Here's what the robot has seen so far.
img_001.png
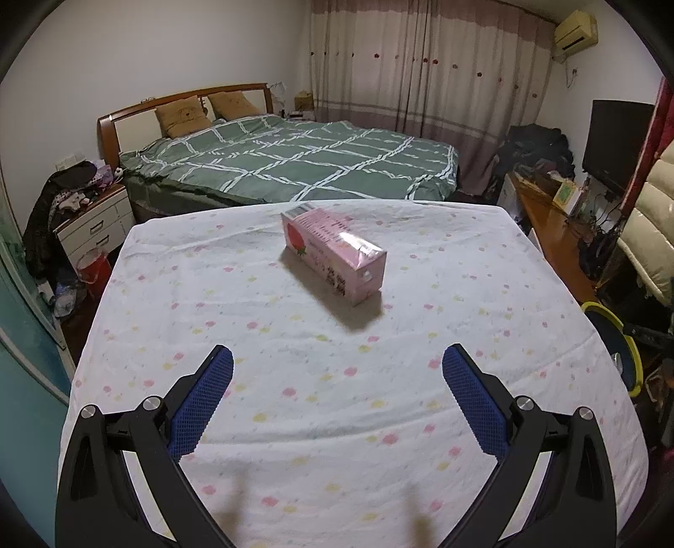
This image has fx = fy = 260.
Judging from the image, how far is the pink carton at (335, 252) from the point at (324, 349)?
roughly 8.5 cm
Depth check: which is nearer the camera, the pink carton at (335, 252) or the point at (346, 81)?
The pink carton at (335, 252) is nearer the lens.
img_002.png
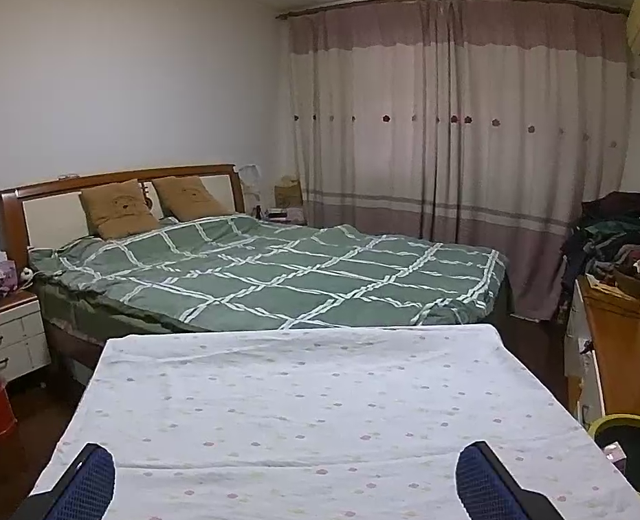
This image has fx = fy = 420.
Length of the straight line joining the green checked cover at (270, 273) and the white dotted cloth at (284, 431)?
Somewhere around 140.2 cm.
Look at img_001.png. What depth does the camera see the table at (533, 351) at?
The table at (533, 351) sits about 20.2 cm away.
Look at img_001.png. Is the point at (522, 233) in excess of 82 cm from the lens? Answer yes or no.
no
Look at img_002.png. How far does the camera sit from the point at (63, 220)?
211.9 cm.
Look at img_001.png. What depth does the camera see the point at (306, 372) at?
Approximately 18.9 cm.
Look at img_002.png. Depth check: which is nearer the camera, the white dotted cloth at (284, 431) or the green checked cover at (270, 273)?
Should be the white dotted cloth.
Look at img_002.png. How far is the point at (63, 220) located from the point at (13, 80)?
approx 93.7 cm
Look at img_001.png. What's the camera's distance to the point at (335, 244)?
About 23.4 cm.
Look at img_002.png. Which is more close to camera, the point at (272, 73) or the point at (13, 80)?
Going with the point at (13, 80).
